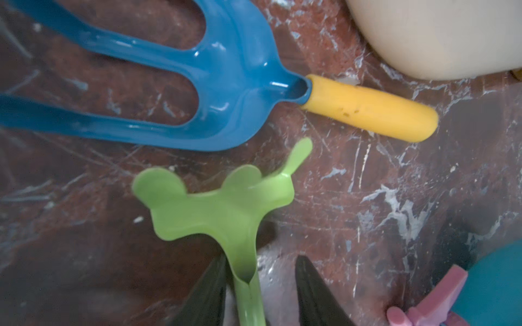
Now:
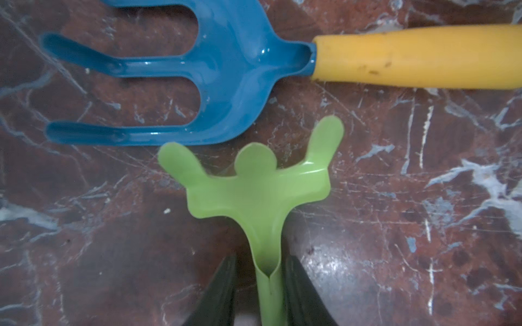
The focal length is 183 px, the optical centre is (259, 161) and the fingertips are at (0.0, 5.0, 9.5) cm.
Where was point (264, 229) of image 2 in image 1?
[239, 240]
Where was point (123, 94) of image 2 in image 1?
[93, 73]
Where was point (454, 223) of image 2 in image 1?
[373, 229]
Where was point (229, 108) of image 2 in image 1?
[228, 119]
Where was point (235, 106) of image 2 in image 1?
[234, 118]
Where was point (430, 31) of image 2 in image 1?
[381, 94]
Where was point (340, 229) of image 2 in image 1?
[304, 235]
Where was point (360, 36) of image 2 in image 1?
[341, 84]
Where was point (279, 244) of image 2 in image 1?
[255, 252]
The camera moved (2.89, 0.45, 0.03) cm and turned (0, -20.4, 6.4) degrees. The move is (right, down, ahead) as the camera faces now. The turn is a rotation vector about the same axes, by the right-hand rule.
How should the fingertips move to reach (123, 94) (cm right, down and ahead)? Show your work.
In image 1: (93, 73)
Lens distortion: small
Corrected for the turn = (93, 73) rotated by (0, 20.4, -6.4) degrees = (179, 103)
Disparity in x = 179 - 123 = 56 px
Pixels from centre = 179 - 259 = -80 px
Depth = (focal length × move right - pixels from centre × move ahead) / disparity = (183 × 2.89 - (-80) × 0.03) / 56 = (528.87 - (-2.4)) / 56 = 531.27 / 56 = 9.5 cm
Right of the camera ≈ -7.1 cm
Down from the camera ≈ -3.2 cm
From the fingertips = (right, down, depth) - fingertips = (-7.1, -3.2, 9.5) - (0.0, 5.0, 9.5) = (-7.1, -8.2, 0.0) cm
Would the fingertips close on that exact spot? no
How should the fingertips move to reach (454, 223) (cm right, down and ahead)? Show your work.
In image 1: (373, 229)
Lens distortion: small
Corrected for the turn = (373, 229) rotated by (0, 20.4, -6.4) degrees = (507, 233)
Disparity in x = 507 - 454 = 53 px
Pixels from centre = 507 - 259 = 248 px
Depth = (focal length × move right - pixels from centre × move ahead) / disparity = (183 × 2.89 - 248 × 0.03) / 53 = (528.87 - 7.44) / 53 = 521.43 / 53 = 9.8 cm
Right of the camera ≈ 10.4 cm
Down from the camera ≈ 3.1 cm
From the fingertips = (right, down, depth) - fingertips = (10.4, 3.1, 9.8) - (0.0, 5.0, 9.5) = (10.4, -1.9, 0.3) cm
Would the fingertips close on that exact spot? no
